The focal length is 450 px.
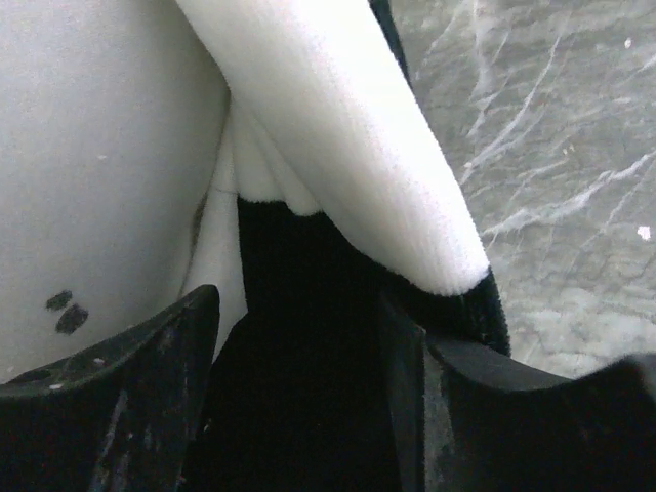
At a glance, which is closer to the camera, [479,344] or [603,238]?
[479,344]

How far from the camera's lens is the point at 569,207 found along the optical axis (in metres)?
0.180

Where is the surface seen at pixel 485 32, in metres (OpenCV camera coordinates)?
(0.075, -0.102, 0.213)

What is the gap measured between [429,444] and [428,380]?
0.013 metres

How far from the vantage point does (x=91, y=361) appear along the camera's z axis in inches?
3.35

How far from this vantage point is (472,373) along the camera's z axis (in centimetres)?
7.6

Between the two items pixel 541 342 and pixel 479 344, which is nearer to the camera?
pixel 479 344

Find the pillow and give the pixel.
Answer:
(28, 144)

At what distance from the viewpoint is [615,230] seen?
0.170 metres

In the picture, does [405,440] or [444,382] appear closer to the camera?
[444,382]

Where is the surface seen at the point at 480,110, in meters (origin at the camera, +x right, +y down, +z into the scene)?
(0.071, -0.064, 0.209)

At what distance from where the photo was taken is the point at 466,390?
6.9cm

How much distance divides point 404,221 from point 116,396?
0.216 ft

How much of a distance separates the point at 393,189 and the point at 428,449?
0.054 meters

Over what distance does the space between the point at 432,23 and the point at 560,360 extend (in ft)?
0.572

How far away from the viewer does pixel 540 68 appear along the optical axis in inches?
7.67

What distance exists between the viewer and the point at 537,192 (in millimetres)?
189

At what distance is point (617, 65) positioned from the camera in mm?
177
